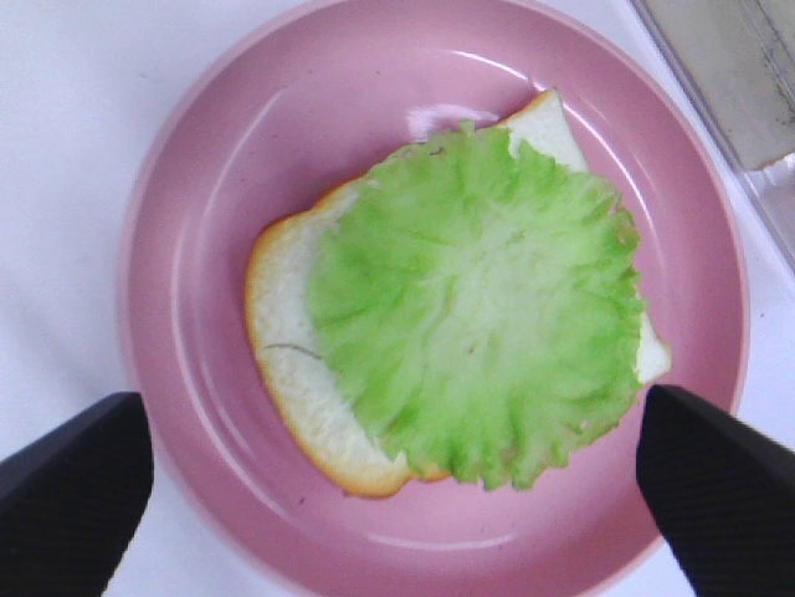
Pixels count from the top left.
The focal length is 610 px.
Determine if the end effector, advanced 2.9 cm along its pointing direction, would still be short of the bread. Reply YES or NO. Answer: YES
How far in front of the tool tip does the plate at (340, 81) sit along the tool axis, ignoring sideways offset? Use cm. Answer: 11.9
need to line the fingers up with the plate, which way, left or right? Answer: left
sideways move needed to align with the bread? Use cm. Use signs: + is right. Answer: -2.2
